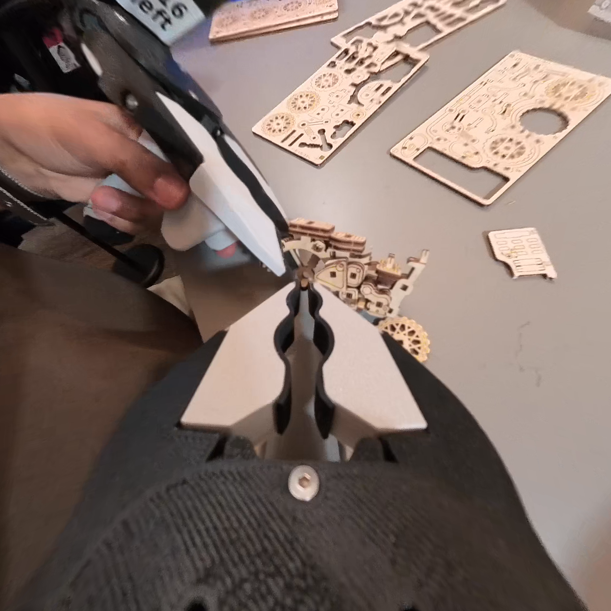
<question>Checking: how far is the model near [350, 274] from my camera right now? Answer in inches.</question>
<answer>5.5 inches</answer>
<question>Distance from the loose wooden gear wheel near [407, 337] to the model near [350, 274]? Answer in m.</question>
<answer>0.053 meters</answer>
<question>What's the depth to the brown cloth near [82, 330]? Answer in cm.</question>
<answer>16.8 centimeters</answer>
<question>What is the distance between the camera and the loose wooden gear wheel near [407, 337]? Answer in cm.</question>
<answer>15.4 centimeters</answer>
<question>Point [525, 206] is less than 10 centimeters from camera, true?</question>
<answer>No</answer>
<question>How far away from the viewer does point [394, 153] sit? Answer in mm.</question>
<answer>212 millimeters</answer>
